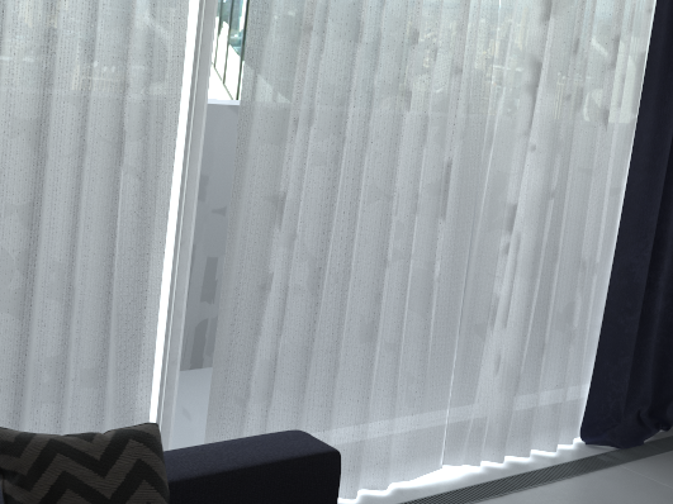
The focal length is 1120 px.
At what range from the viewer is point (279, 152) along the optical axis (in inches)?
133

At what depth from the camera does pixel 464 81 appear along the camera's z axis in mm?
3910

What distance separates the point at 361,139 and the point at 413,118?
0.88 ft

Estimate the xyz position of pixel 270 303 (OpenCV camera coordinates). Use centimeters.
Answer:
(-21, 16, 356)

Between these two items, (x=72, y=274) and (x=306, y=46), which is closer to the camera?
(x=72, y=274)

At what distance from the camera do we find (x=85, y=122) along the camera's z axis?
2987mm

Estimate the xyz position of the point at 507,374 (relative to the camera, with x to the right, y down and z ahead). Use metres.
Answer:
(0.66, 0.47, 4.44)

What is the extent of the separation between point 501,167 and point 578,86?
1.64ft

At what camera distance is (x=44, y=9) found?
2.82 meters

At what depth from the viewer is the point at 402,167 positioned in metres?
3.74

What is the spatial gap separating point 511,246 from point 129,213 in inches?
65.6

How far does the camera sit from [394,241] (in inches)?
153

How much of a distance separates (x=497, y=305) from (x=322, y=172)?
40.2 inches

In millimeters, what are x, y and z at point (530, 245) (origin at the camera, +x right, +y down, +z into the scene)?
(738, -31, 4360)

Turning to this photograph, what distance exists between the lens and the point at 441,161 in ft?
12.8

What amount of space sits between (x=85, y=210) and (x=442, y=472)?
74.8 inches

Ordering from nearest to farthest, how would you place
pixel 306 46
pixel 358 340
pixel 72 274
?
pixel 72 274 < pixel 306 46 < pixel 358 340

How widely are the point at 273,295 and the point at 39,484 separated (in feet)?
4.41

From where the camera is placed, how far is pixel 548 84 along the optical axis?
4.27 meters

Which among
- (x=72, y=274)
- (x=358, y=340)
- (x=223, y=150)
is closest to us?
(x=72, y=274)

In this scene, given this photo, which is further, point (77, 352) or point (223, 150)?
point (223, 150)

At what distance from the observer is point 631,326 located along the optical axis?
4867mm

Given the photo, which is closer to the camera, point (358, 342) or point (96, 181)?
point (96, 181)
